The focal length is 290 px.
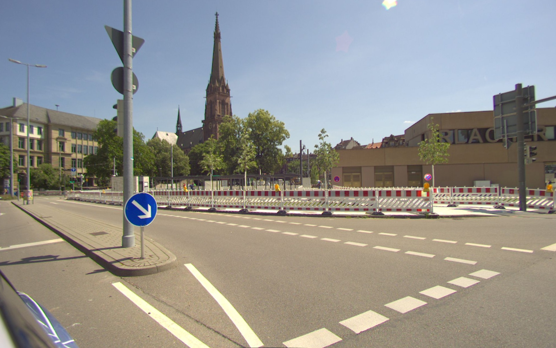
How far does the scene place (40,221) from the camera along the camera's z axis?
467 inches

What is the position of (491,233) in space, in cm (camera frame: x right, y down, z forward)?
(588, 158, 779)

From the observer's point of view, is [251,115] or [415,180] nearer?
[415,180]

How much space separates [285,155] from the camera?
77157mm

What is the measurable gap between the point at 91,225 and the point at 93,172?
79700 mm

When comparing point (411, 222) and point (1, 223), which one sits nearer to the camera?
point (411, 222)

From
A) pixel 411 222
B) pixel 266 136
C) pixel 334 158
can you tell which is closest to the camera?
pixel 411 222

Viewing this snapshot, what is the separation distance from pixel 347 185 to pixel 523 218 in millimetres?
17640

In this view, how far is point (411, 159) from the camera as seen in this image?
89.4 feet

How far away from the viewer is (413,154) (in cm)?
2726

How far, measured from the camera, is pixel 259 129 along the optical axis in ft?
237

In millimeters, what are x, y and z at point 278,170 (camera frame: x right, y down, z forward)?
(1385, -681, 78159)

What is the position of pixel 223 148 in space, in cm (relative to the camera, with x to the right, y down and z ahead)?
(-1305, -619, 7568)

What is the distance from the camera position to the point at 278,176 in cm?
3160

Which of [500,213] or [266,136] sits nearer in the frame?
[500,213]

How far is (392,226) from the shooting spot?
9.52 meters

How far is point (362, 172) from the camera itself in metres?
28.1

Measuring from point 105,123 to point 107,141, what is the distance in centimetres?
560

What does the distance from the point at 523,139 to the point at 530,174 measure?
3.05 metres

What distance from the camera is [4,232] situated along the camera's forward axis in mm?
9496

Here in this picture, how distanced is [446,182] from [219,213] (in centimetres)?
2217

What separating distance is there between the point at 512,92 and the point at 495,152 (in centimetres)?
1350

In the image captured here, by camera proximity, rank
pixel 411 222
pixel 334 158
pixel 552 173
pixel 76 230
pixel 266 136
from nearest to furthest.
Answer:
pixel 76 230 → pixel 411 222 → pixel 334 158 → pixel 552 173 → pixel 266 136
